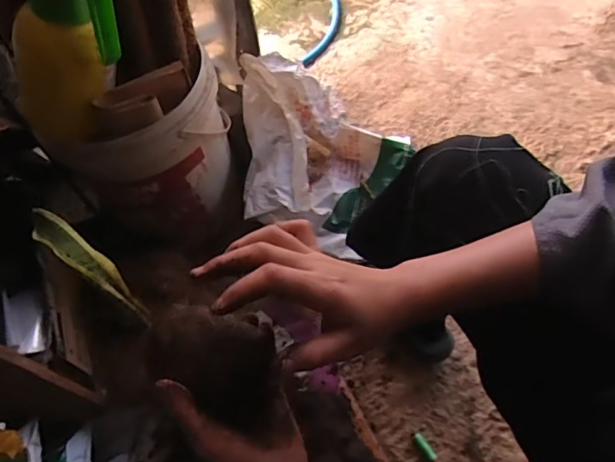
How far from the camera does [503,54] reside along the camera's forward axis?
1.282 meters

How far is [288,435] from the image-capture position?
0.353m

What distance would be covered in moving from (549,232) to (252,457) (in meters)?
0.270

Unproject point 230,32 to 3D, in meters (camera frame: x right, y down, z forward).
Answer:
(-0.161, -0.415, 1.026)

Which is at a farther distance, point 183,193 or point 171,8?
point 183,193

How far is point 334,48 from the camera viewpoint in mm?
1359

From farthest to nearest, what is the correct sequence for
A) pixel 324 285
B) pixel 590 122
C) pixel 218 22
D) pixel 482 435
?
1. pixel 590 122
2. pixel 218 22
3. pixel 482 435
4. pixel 324 285

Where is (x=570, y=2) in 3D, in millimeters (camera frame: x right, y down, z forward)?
(745, -647, 1393)

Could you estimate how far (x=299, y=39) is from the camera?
4.528 feet

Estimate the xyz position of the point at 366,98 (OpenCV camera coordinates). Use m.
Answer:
(0.148, -0.332, 1.236)

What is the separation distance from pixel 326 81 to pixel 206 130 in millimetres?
554

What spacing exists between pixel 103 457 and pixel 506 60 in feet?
4.138

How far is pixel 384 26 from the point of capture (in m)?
1.377

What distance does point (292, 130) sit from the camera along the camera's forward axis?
0.955 metres

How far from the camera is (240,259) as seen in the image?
0.316 meters

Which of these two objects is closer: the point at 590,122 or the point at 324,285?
the point at 324,285

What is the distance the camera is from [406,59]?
1.301 m

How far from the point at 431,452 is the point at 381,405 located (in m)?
0.106

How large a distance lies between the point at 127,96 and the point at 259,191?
11.75 inches

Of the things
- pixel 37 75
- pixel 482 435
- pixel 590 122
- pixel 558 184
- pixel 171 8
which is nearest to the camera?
pixel 558 184

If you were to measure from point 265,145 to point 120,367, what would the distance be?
1.578 ft

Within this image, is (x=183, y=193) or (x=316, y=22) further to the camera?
(x=316, y=22)

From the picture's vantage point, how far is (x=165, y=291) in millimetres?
857
